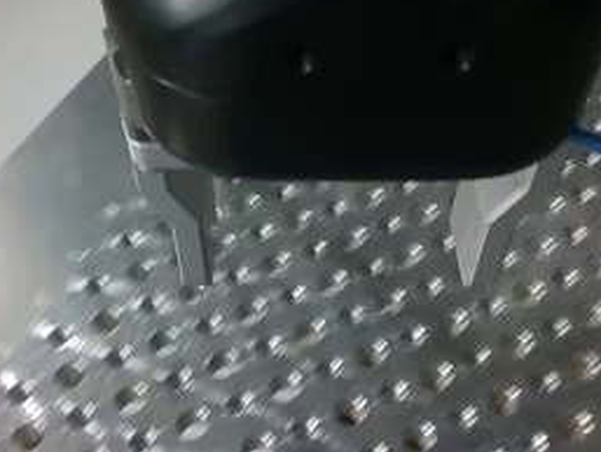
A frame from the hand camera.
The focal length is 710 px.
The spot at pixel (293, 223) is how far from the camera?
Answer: 247 mm
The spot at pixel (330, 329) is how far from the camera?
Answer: 220 mm
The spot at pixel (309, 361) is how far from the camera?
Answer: 213 mm
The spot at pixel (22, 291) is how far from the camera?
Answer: 226 mm
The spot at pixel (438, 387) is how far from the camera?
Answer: 209 mm
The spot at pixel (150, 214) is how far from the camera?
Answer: 248 mm
